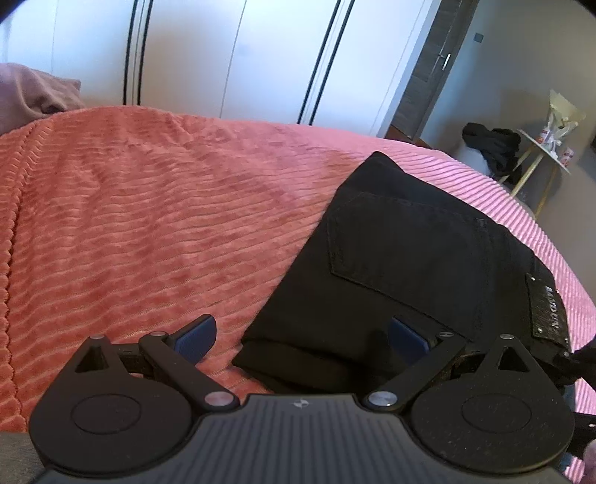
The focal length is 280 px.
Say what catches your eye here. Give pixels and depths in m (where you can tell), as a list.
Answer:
- pink ribbed bedspread [149,209]: 0.224 m
- folded black pants [417,253]

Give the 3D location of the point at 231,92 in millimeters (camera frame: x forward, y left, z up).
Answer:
(993, 289, 645)

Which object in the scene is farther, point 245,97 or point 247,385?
point 245,97

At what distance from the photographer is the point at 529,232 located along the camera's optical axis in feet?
1.538

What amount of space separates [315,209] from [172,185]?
0.478 feet

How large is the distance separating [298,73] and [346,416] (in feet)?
4.060

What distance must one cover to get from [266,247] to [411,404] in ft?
0.599

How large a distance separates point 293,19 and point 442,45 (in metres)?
1.935

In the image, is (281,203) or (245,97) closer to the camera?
(281,203)

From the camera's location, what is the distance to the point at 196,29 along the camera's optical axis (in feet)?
2.430

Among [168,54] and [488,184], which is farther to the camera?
[168,54]

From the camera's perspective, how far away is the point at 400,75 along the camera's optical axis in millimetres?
1129

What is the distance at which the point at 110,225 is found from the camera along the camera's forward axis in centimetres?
19.6

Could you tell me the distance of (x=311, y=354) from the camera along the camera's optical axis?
6.03 inches

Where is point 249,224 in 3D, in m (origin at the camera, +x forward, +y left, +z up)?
(0.241, 0.046, 0.022)

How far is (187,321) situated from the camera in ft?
0.553

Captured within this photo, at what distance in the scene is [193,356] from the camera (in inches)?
4.32

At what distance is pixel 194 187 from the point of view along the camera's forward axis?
10.07 inches
